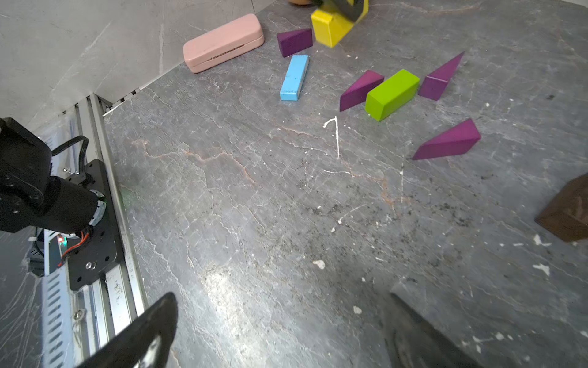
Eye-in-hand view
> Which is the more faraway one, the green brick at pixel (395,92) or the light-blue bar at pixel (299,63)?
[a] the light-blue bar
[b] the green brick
[a] the light-blue bar
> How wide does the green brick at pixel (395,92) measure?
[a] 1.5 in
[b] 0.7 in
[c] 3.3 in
[a] 1.5 in
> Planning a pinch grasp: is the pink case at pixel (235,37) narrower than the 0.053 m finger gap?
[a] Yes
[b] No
[b] No
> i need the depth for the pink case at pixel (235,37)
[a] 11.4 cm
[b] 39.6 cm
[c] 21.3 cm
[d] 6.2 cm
[b] 39.6 cm
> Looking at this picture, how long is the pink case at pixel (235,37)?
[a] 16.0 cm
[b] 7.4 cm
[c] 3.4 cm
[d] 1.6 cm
[a] 16.0 cm
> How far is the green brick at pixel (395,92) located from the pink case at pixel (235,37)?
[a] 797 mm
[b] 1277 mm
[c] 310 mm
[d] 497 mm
[c] 310 mm
